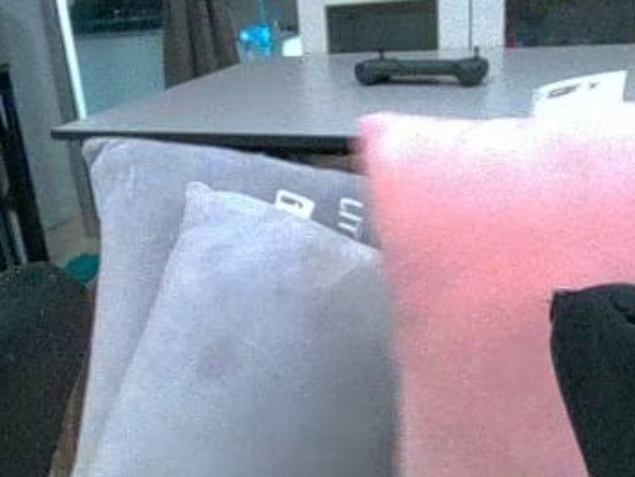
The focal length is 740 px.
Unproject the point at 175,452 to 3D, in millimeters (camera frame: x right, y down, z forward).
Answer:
(-92, 138, 469)

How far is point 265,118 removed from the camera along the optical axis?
103.1cm

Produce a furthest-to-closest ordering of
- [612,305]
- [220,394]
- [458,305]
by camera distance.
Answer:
1. [220,394]
2. [458,305]
3. [612,305]

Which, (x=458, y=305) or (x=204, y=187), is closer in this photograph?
(x=458, y=305)

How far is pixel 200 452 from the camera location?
46.3cm

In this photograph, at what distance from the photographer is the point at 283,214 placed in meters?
0.537

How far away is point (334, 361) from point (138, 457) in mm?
146

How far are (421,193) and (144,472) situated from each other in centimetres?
28.7

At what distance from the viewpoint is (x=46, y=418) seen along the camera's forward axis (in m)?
0.078

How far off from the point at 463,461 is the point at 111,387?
39.3cm

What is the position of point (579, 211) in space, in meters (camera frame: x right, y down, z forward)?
(0.093, -0.010, 0.270)

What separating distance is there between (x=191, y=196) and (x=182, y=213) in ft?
0.126

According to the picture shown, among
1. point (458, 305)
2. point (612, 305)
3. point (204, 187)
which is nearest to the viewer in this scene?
point (612, 305)

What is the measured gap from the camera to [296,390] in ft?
1.520

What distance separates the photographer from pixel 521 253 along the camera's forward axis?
0.903 feet

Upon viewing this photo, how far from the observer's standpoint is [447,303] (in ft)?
0.954

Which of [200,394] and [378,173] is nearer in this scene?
[378,173]

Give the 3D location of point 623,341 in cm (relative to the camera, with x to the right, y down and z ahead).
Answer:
(3.3, 1.1, 8.3)

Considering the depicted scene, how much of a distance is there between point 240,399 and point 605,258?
274 millimetres

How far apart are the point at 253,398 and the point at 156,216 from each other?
21.8 centimetres

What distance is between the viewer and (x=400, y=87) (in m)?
1.160

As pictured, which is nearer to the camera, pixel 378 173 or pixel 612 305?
pixel 612 305

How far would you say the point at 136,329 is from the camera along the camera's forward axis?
59.2cm
